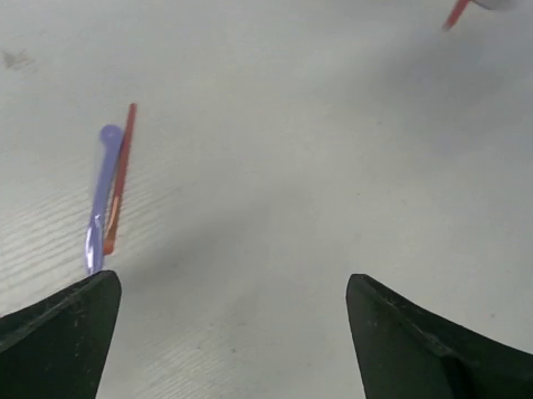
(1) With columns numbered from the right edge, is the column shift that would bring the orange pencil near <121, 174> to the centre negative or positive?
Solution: Negative.
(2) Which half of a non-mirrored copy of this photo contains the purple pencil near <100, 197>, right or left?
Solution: Left.
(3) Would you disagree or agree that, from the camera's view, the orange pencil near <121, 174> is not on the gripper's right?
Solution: Agree.
